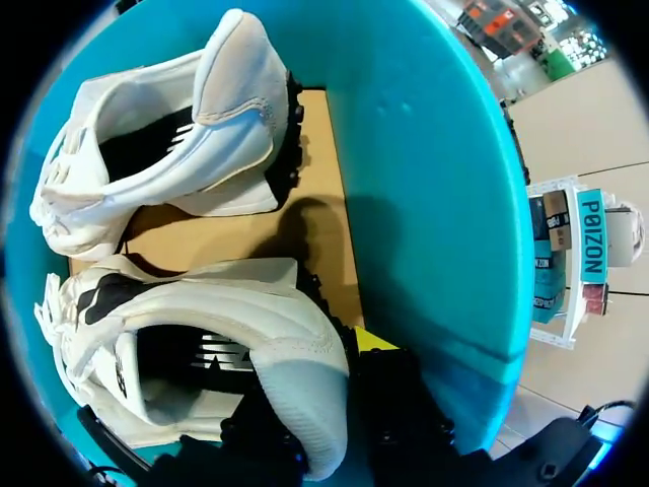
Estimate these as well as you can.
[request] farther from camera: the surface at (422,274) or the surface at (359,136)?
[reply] the surface at (359,136)
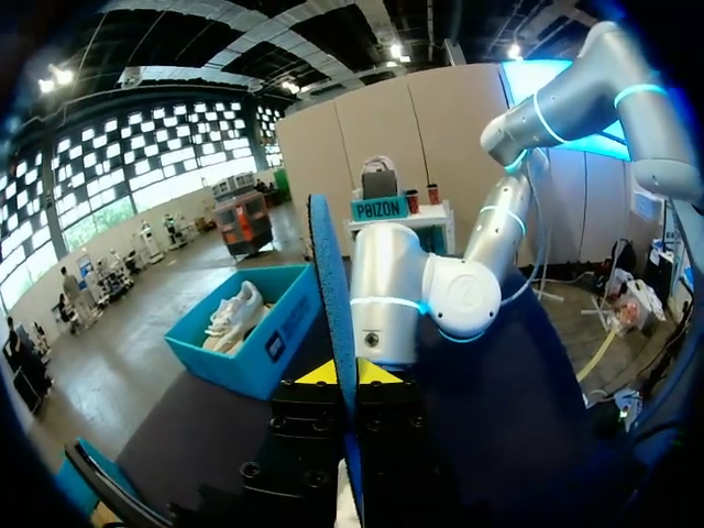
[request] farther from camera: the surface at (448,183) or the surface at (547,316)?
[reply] the surface at (448,183)
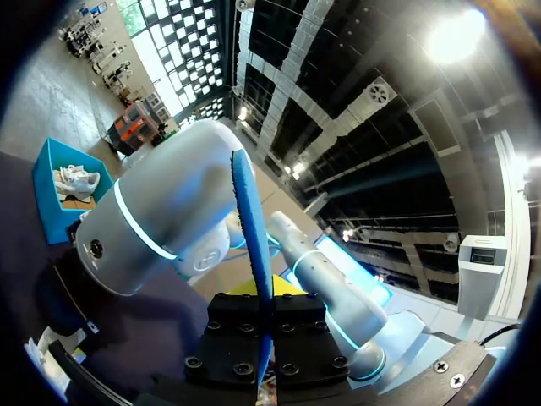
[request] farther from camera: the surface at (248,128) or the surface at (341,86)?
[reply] the surface at (248,128)
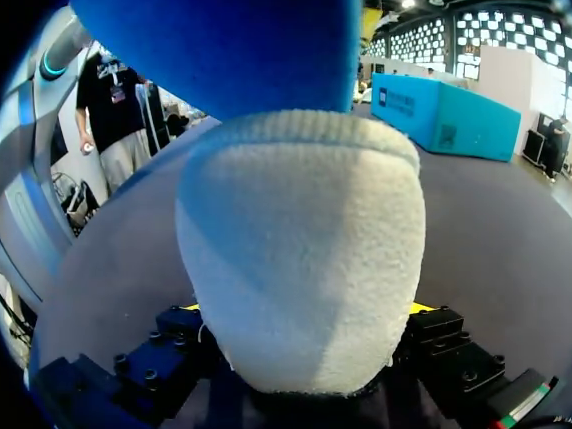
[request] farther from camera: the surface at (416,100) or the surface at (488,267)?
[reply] the surface at (416,100)
